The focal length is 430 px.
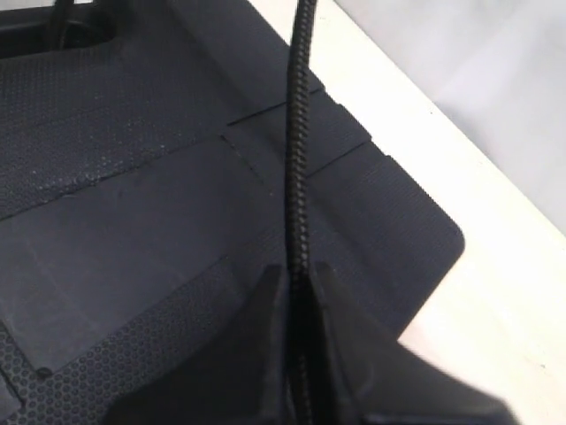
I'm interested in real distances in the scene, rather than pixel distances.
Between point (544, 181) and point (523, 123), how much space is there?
0.06m

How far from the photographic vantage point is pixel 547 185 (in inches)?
15.57

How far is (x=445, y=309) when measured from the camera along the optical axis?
27.5cm

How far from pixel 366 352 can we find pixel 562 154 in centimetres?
38.7

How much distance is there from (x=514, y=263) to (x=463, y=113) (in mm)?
154

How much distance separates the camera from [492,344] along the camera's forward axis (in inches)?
10.88

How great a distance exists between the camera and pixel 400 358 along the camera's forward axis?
0.231 ft

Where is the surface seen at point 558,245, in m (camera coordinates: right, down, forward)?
(0.243, 0.044, 0.387)

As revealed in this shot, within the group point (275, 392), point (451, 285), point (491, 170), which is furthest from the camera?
point (491, 170)

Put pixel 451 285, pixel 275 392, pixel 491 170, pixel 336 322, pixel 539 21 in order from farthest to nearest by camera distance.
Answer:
pixel 491 170
pixel 539 21
pixel 451 285
pixel 336 322
pixel 275 392

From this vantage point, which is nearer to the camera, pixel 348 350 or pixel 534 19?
pixel 348 350

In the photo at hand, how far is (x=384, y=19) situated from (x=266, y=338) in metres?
0.42

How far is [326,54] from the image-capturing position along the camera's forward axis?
15.41 inches

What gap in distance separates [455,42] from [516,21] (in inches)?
2.03

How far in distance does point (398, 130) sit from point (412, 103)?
2.30 inches

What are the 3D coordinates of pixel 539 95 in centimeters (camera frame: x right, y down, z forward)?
(21.9, -8.5, 37.5)

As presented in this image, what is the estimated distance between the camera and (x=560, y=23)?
1.139 ft

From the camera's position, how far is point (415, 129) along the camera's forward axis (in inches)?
15.32

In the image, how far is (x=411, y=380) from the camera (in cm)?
6.2

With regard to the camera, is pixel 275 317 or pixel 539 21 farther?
pixel 539 21

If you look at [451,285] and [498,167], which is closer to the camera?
[451,285]

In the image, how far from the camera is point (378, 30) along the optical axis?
17.50 inches

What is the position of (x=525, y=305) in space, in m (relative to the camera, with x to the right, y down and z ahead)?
(0.174, 0.079, 0.315)
